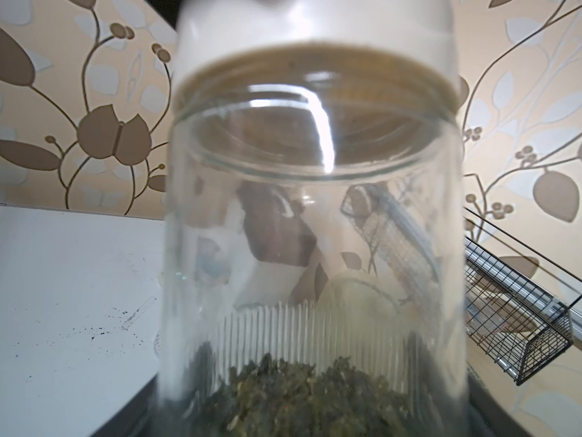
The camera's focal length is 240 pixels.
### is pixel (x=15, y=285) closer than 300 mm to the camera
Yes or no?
no

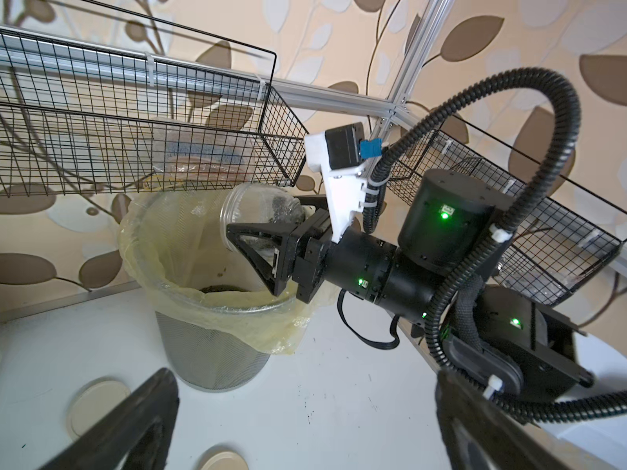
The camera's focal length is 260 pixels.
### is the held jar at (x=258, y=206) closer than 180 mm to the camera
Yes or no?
no

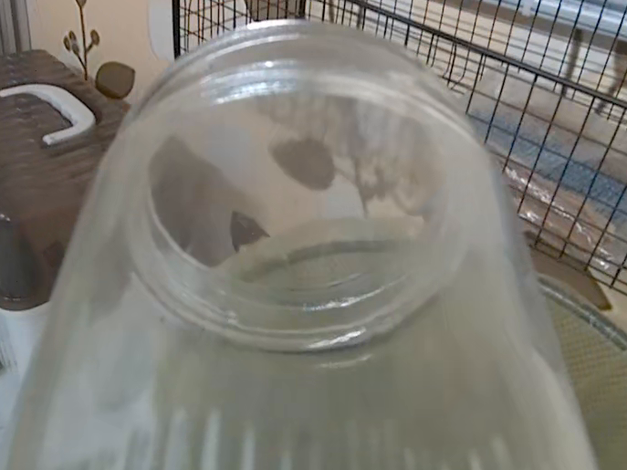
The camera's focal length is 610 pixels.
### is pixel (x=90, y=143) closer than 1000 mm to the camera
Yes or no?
yes

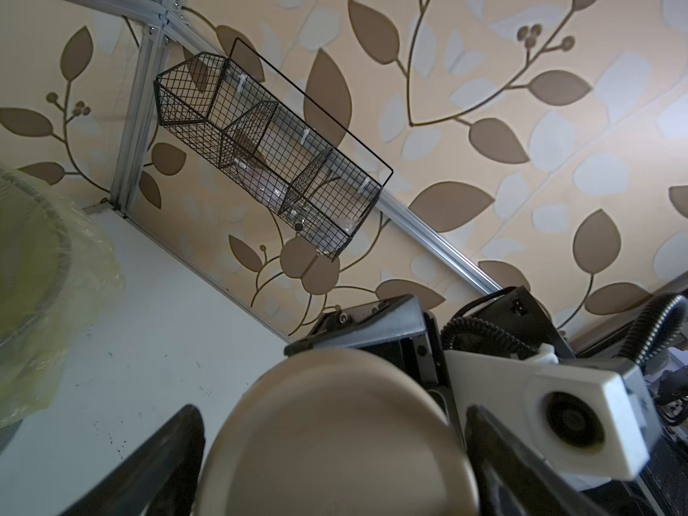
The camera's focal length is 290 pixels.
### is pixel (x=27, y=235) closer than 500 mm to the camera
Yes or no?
yes

